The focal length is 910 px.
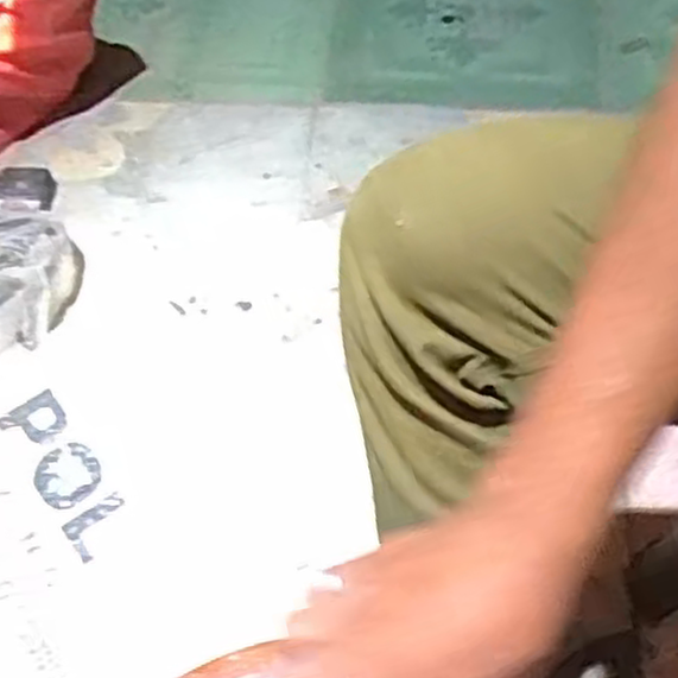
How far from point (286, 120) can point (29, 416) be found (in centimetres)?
80.3

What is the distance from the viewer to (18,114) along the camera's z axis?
49.10 inches

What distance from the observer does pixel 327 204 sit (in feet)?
3.936

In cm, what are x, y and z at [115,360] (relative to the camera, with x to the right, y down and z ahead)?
(-25.9, 2.6, 106.2)

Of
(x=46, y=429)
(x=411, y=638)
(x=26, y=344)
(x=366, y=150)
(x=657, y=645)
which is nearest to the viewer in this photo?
(x=411, y=638)

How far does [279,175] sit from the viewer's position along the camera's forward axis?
122.0 cm

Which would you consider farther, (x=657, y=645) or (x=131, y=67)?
(x=131, y=67)

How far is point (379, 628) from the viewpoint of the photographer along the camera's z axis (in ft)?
1.210

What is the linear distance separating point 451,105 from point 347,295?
87.4 centimetres

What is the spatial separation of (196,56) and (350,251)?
39.57 inches

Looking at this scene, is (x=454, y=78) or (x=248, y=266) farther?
(x=454, y=78)

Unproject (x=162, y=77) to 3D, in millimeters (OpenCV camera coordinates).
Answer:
(-253, -371, 1345)

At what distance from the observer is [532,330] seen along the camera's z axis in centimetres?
43.8

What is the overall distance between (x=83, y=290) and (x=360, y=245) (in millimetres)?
747

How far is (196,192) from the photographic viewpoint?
1.218m

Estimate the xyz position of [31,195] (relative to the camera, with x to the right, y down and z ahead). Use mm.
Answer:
(-396, -183, 1198)

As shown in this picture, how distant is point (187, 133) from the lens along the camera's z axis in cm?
128.3

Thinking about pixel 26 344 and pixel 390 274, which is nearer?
pixel 390 274

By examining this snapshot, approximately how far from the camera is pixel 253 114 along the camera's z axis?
1283 mm

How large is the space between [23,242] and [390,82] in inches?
21.93

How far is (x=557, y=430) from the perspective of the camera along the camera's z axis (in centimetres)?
36.9

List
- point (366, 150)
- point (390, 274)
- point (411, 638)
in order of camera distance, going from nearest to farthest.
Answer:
point (411, 638), point (390, 274), point (366, 150)

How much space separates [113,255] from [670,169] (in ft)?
3.040
